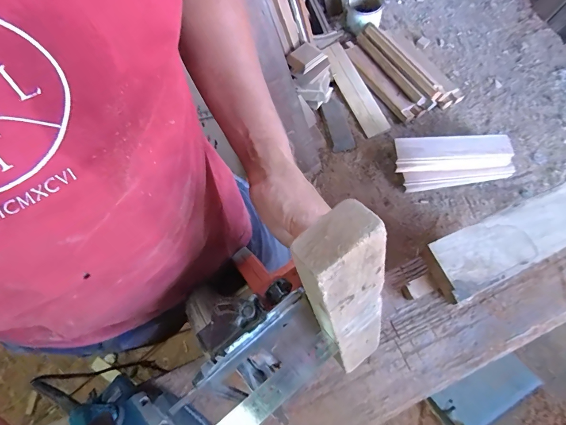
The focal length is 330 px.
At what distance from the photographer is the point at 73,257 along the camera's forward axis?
0.241m

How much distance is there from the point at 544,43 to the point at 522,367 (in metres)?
1.718

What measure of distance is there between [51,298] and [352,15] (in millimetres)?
1891

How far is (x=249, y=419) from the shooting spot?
20.13 inches

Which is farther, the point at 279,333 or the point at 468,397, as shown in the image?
the point at 468,397

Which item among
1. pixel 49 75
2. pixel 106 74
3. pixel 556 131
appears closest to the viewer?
pixel 49 75

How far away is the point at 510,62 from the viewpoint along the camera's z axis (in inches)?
67.09

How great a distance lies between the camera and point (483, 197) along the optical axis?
1338mm

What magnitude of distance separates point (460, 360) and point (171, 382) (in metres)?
0.466

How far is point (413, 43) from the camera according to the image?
1.755 metres

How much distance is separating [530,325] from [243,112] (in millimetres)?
582

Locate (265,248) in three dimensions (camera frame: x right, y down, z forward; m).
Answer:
(-0.029, 0.062, 0.570)

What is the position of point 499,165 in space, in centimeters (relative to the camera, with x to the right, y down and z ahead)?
(88.2, -19.0, 130.8)

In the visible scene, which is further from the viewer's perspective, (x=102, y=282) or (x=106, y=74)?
(x=102, y=282)

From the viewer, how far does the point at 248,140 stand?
35.8 centimetres

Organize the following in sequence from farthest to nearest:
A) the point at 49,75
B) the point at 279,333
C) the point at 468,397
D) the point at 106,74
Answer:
the point at 468,397 > the point at 279,333 > the point at 106,74 > the point at 49,75

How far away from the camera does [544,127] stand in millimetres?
1498

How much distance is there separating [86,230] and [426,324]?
0.529 m

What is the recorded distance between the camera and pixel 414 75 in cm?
149.2

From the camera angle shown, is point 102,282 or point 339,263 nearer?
point 339,263

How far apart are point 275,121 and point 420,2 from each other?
209.2 cm

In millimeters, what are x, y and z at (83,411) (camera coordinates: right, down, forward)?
(-253, 253, 421)

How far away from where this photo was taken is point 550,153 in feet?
4.627
